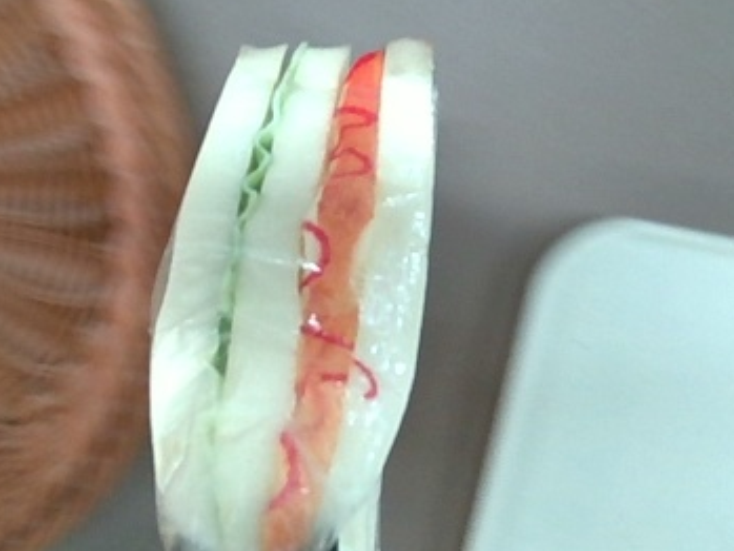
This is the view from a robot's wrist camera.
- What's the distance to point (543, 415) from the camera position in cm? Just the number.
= 32.7
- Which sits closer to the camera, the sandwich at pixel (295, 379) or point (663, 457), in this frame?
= sandwich at pixel (295, 379)
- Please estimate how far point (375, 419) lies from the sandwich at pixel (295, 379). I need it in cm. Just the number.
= 1.5
